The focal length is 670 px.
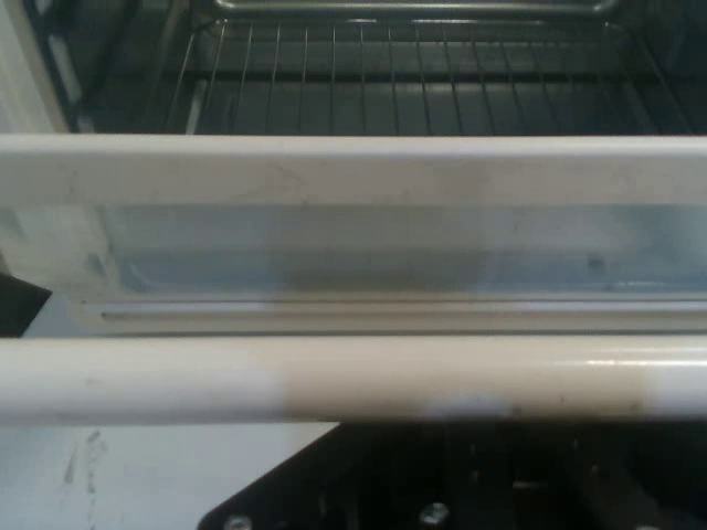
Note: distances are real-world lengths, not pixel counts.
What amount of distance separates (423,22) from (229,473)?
431mm

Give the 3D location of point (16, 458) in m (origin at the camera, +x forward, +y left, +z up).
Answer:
(0.359, 0.180, -0.104)

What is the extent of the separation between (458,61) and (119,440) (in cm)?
39.9

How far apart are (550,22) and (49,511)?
541 mm

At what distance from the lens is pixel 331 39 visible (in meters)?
0.59

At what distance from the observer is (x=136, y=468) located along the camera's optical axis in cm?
35.6

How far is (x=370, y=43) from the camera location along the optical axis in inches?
23.03

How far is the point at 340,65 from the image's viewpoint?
56.4 cm

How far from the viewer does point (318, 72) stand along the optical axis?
558mm

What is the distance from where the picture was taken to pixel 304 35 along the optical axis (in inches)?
23.28

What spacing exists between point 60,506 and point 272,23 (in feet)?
1.42

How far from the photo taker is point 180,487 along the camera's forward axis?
0.35m

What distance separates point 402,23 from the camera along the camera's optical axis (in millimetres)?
602

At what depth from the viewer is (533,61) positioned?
56.9 centimetres

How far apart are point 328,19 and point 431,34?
9.3cm

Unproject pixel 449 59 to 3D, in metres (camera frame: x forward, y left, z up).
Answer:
(0.569, -0.080, 0.174)

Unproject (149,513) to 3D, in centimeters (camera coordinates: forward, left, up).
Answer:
(33.8, 10.3, -12.6)
